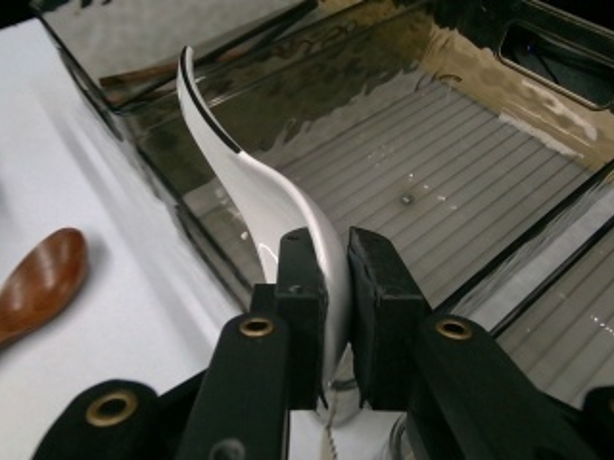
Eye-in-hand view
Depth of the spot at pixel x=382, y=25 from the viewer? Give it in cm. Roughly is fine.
about 27 cm
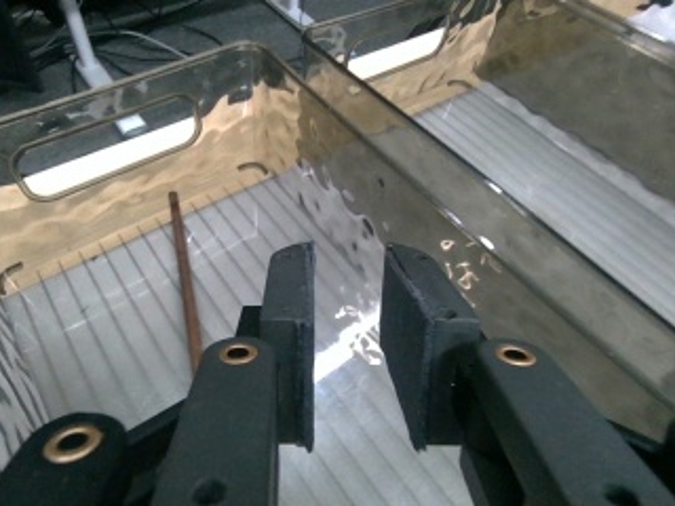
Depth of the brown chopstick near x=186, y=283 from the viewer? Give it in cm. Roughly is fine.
about 21 cm
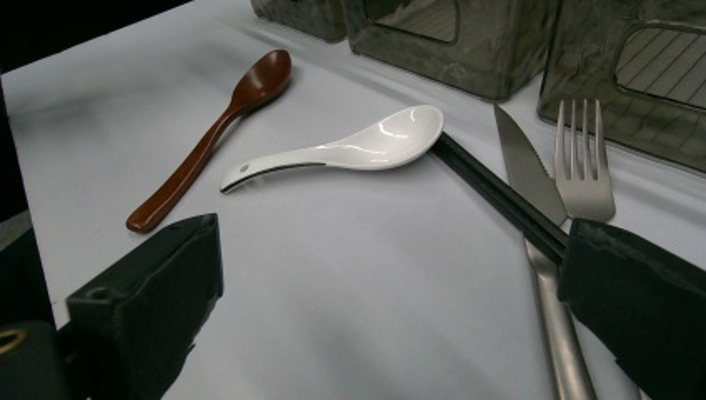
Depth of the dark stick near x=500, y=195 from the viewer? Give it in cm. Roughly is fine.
about 17 cm
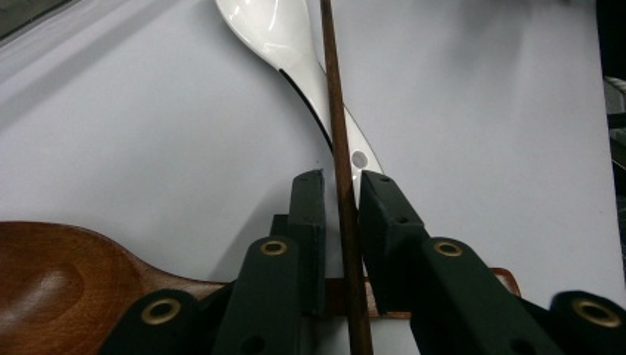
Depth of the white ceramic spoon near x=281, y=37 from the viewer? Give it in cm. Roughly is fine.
about 13 cm
